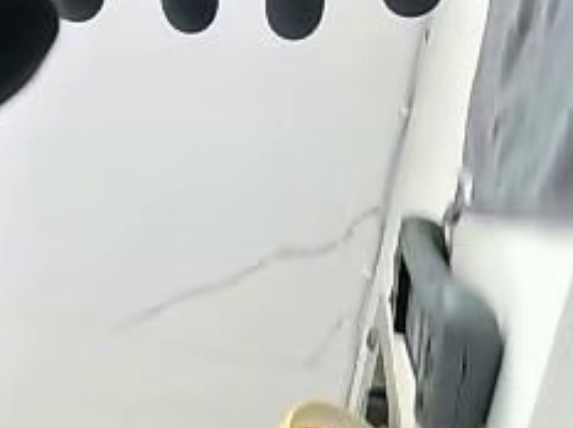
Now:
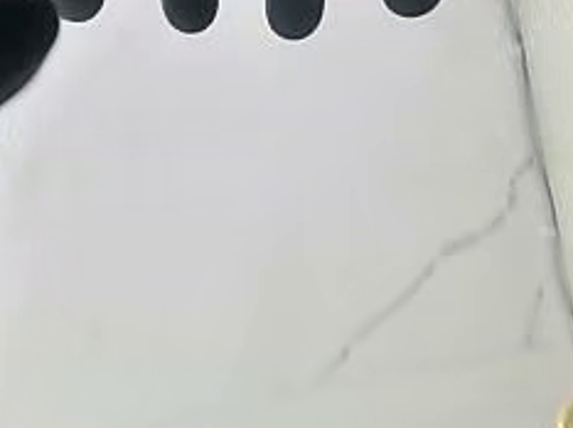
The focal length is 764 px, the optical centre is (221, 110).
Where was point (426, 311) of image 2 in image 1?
[238, 298]
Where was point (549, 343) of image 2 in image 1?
[327, 368]
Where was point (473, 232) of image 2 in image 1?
[304, 247]
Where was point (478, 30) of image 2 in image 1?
[378, 80]
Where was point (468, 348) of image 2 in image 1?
[259, 345]
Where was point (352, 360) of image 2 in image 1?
[159, 316]
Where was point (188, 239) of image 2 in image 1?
[64, 152]
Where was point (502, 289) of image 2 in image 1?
[308, 306]
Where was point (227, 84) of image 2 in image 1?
[155, 33]
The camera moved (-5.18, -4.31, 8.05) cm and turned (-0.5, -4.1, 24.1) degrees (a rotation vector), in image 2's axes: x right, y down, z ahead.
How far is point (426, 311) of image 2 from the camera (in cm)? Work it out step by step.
Match in image 1: (238, 298)
Lens distortion: small
With the camera's turn undone = (238, 298) rotated by (0.5, 4.1, -24.1) degrees = (366, 258)
Disparity in x = 366 - 426 = -60 px
Pixels from centre = 366 - 221 = 145 px
Depth = (focal length * move right - pixels from centre * move ahead) / disparity = (764 * (-5.18) - 145 * 8.05) / (-60) = (-3957.52 - 1167.25) / (-60) = -5124.77 / (-60) = 85.4 cm
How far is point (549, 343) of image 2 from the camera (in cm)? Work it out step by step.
Match in image 1: (327, 368)
Lens distortion: small
With the camera's turn undone = (327, 368) rotated by (0.5, 4.1, -24.1) degrees = (478, 287)
Disparity in x = 478 - 549 = -71 px
Pixels from centre = 478 - 221 = 257 px
Depth = (focal length * move right - pixels from centre * move ahead) / disparity = (764 * (-5.18) - 257 * 8.05) / (-71) = (-3957.52 - 2068.85) / (-71) = -6026.37 / (-71) = 84.9 cm
